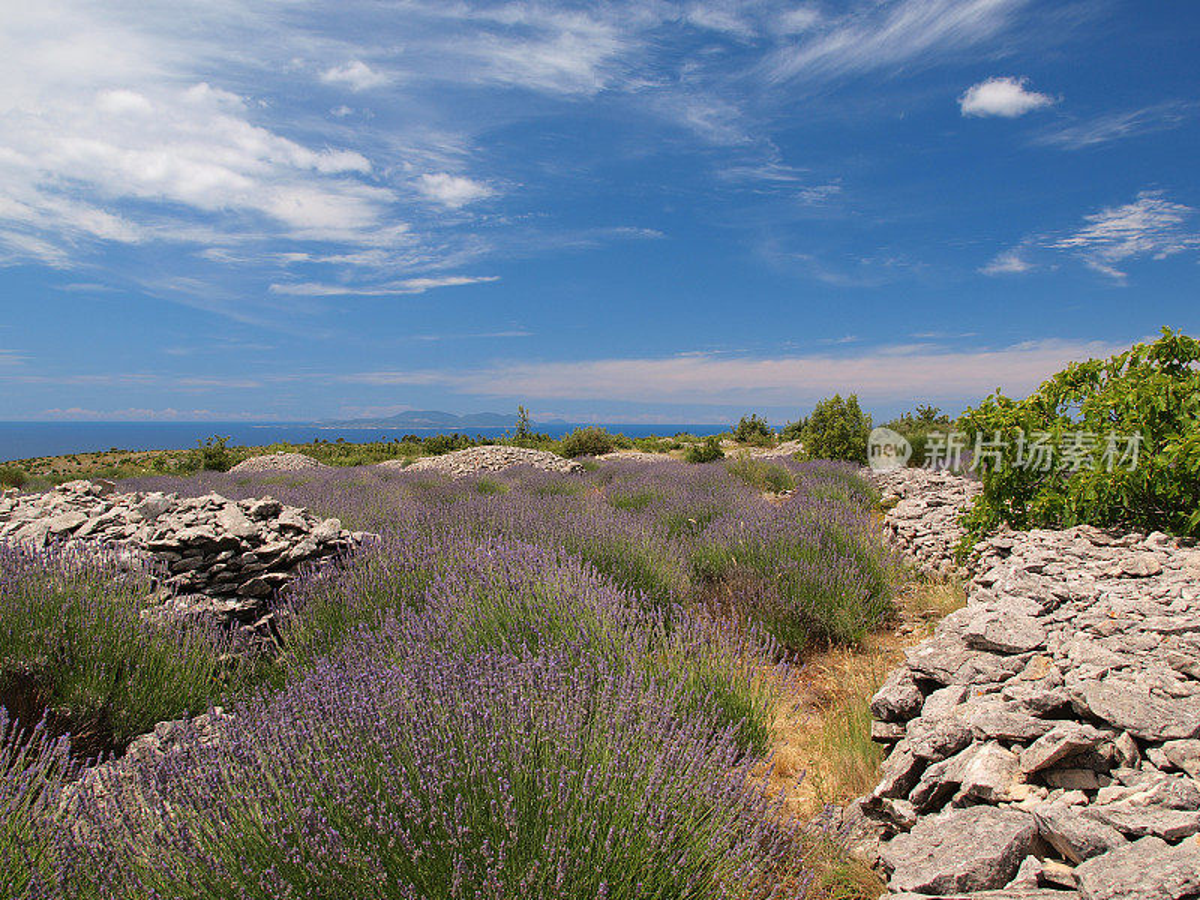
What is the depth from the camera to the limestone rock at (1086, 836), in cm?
176.2
